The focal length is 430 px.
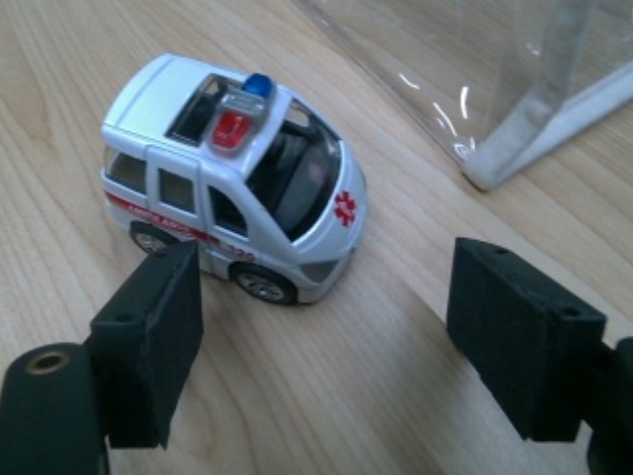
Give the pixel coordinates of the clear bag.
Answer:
(505, 107)

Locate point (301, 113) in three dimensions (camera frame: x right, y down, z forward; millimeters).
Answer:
(-4, -30, 103)

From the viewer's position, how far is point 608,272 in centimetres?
12.2

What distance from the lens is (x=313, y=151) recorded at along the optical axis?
0.331 feet

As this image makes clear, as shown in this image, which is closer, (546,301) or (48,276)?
(546,301)

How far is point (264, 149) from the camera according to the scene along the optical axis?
9.2cm

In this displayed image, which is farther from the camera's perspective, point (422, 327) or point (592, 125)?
point (592, 125)

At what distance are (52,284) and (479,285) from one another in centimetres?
10.3

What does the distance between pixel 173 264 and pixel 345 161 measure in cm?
4.9

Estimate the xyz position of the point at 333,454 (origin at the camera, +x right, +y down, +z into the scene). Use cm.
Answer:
(0.4, 4.7, 9.4)

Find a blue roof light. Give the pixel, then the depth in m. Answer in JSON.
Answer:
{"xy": [258, 86], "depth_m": 0.096}

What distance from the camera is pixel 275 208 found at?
9.5 cm

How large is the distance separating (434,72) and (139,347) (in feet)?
0.47

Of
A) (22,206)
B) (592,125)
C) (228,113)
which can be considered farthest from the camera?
(592,125)

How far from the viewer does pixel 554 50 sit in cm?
10.2

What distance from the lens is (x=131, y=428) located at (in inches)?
2.46

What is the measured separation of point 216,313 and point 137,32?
11.8cm

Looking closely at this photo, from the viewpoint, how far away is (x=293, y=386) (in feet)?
0.33

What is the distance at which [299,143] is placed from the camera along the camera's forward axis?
0.10 meters
